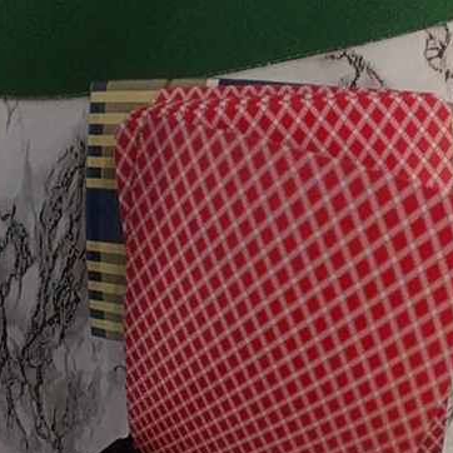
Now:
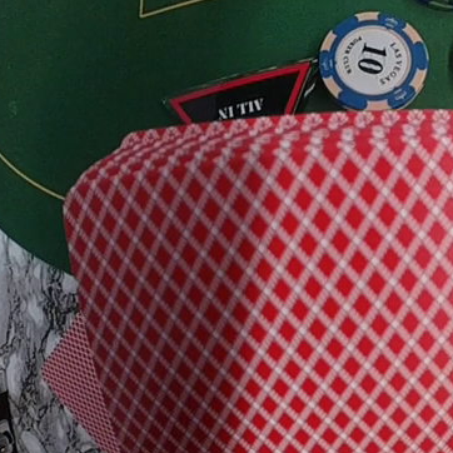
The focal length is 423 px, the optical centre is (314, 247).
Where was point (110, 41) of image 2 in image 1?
out of view
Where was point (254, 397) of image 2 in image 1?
moved
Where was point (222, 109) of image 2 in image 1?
out of view
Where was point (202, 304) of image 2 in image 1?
moved
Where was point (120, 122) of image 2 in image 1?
out of view
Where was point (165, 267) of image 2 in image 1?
moved
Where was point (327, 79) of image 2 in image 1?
out of view
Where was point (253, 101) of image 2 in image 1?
out of view
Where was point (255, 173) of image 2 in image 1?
moved
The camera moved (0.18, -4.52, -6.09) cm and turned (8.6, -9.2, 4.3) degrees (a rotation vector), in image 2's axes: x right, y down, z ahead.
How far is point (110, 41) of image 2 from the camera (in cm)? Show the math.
Match in image 1: out of view, so can't triangulate
Estimated depth ~ 17.6 cm
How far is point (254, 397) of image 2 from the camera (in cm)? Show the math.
Match in image 1: it moved, so can't triangulate
Estimated depth ~ 5.4 cm
